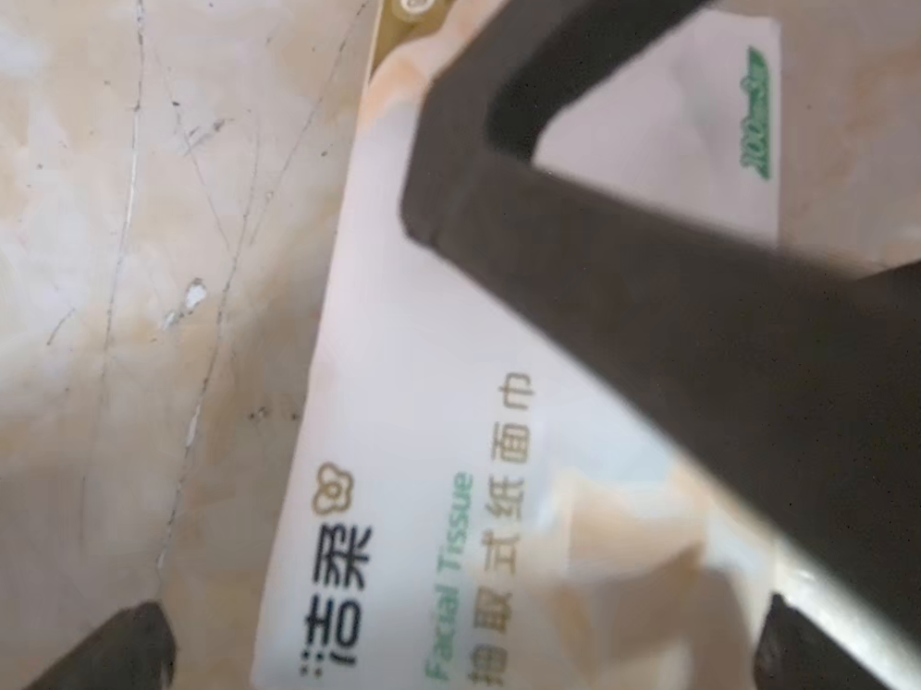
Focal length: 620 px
(1) How far am I from the white tissue box at (420,510), measured at the fingertips, in inches? Tell me briefly.
Solution: 0.7 in in a straight line.
